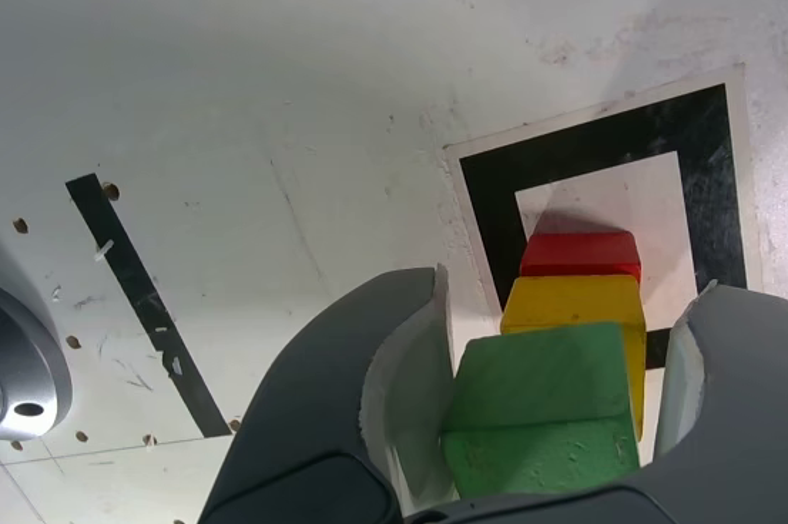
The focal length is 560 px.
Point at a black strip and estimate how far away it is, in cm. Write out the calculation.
Position in the image: (90, 200)
Opposite edges: (79, 178), (216, 434)
Apparent size = sqrt((216 - 79)**2 + (434 - 178)**2) = 290 px
Real size ~ 14.9 cm
Distance = focal length * real size / apparent size = 560 * 14.9 / 290 = 28.8 cm
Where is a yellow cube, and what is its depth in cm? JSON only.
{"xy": [564, 299], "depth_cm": 17.2}
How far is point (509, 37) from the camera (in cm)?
20.0
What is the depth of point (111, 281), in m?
0.29
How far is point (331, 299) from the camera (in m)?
0.26
